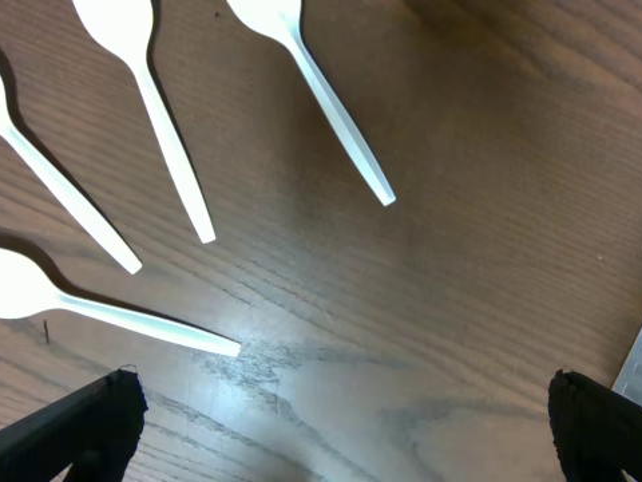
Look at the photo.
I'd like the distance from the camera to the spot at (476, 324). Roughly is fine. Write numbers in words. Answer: Twenty-five centimetres.
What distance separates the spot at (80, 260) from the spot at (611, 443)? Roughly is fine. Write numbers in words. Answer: Twenty-six centimetres.
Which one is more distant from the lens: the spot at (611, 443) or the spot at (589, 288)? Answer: The spot at (589, 288).
